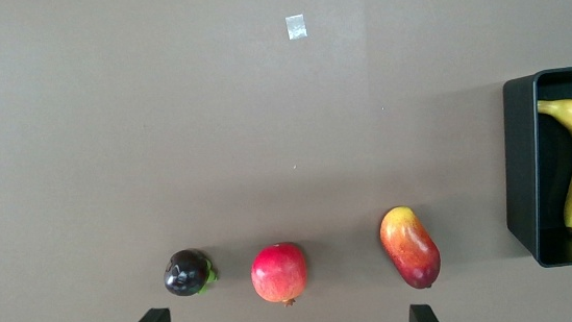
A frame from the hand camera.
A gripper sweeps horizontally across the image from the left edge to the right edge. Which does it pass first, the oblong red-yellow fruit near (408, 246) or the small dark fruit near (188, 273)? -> the small dark fruit
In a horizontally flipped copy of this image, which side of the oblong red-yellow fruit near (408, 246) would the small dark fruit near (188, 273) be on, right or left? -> right
